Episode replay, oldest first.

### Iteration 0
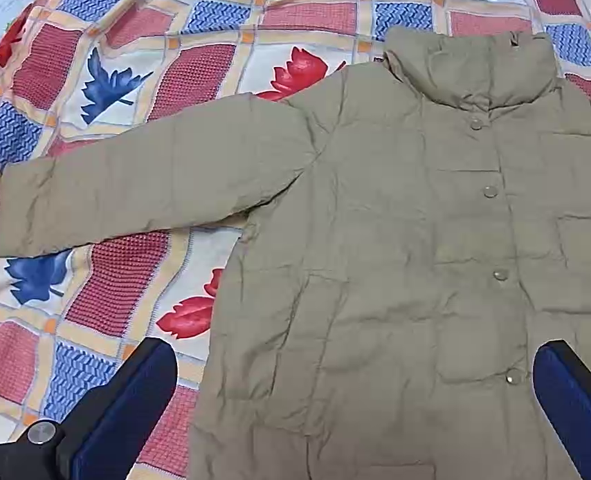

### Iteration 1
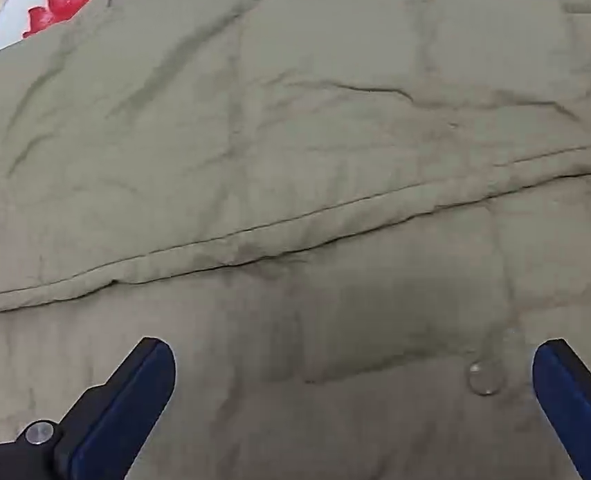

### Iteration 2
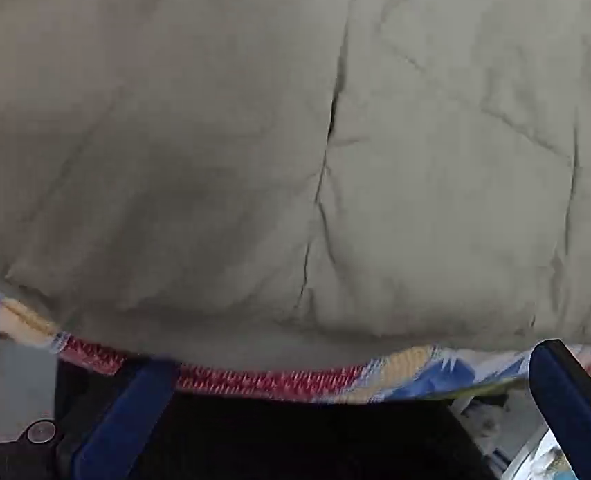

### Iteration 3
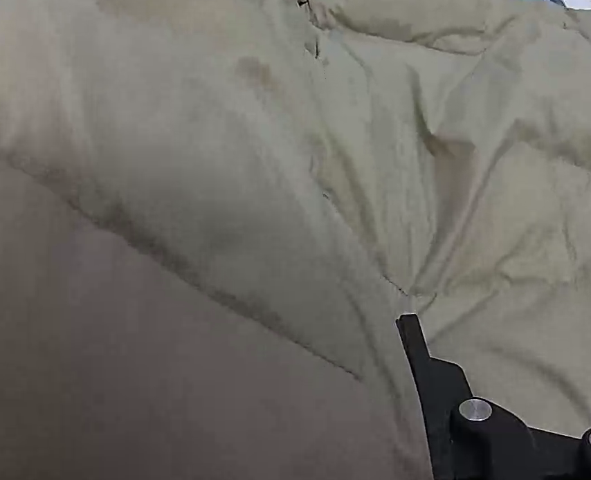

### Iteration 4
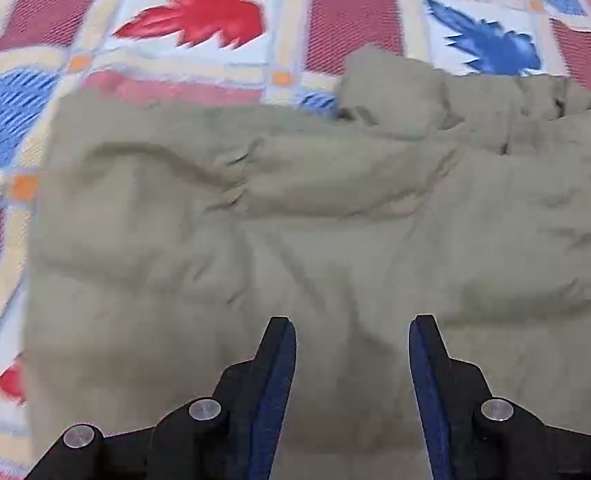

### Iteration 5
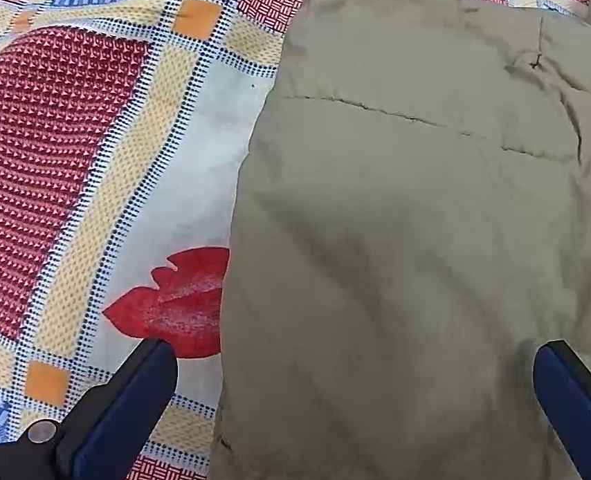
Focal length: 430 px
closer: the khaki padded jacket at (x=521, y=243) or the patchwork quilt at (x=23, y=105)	The khaki padded jacket
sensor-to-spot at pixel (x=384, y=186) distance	12.1 cm
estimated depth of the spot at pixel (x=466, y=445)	10.6 cm
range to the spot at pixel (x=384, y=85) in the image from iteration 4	29.5 cm
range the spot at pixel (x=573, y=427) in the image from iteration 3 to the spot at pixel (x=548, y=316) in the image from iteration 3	5.0 cm
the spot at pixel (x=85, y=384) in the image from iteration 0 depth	41.1 cm
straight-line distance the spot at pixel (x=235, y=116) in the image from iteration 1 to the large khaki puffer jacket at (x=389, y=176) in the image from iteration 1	7.6 cm
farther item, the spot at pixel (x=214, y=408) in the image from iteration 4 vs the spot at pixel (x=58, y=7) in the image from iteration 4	The spot at pixel (x=58, y=7) in the image from iteration 4
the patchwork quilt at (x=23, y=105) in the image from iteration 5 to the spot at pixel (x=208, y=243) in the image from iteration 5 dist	11.5 cm
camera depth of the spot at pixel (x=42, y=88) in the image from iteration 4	28.2 cm
